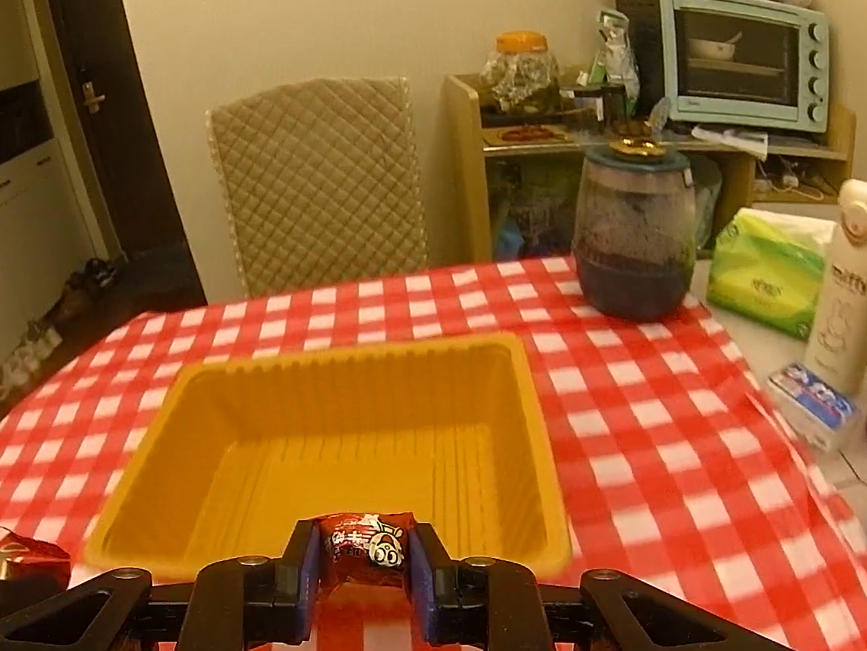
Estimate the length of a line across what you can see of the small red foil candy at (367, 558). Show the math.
Physical size ≈ 1.7 cm
Endpoints: (364, 513), (369, 584)
Size in the image = √((369 - 364)² + (584 - 513)²) = 71 px
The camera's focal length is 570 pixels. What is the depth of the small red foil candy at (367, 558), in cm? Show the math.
Distance from the camera = focal length × physical size / size in the image = 570 × 1.7 / 71 = 13.6 cm
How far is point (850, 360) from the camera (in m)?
0.358
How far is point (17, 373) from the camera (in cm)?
213.0
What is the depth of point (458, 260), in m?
1.426
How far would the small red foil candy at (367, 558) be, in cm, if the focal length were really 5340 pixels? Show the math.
Distance from the camera = focal length × physical size / size in the image = 5340 × 1.7 / 71 = 127.9 cm
